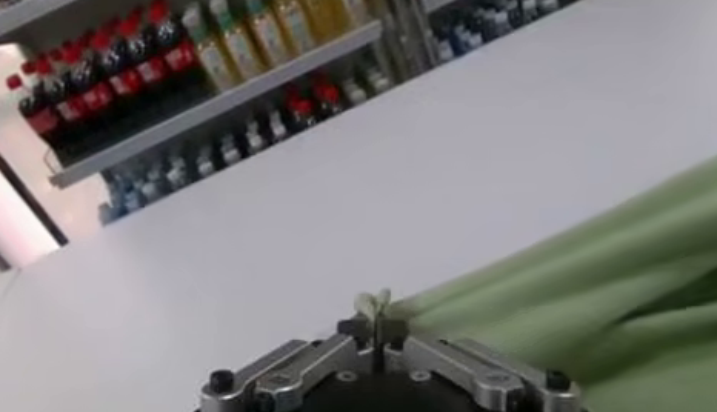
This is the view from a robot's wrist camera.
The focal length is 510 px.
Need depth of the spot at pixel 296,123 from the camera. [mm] 1335 millimeters
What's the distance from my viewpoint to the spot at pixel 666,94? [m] 0.377 meters
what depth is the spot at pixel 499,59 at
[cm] 54.4 centimeters
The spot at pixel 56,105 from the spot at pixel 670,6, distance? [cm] 121.1 centimeters
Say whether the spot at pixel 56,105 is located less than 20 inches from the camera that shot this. no
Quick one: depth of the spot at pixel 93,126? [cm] 120.5 centimeters
